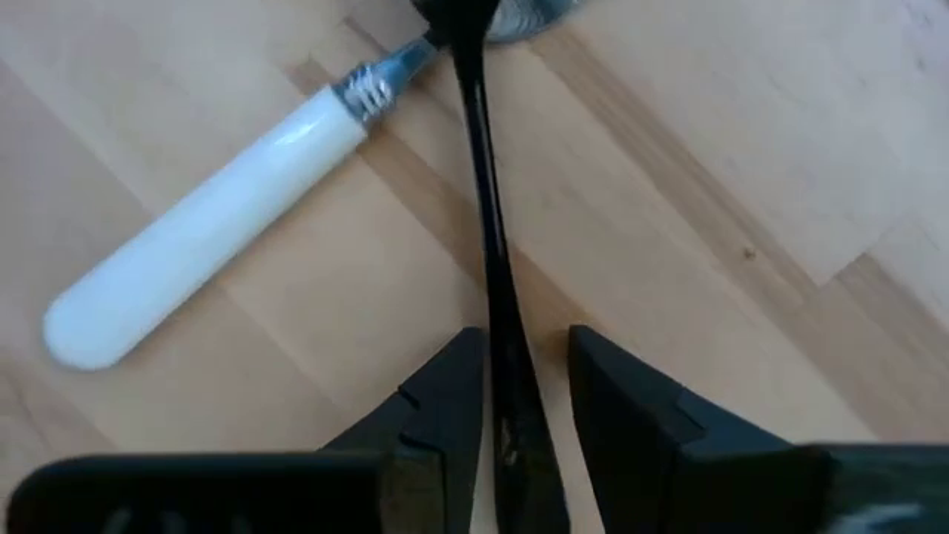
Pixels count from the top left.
the white-handled fork longest dimension (metres): 0.11
the black utensil camera depth (metres): 0.10
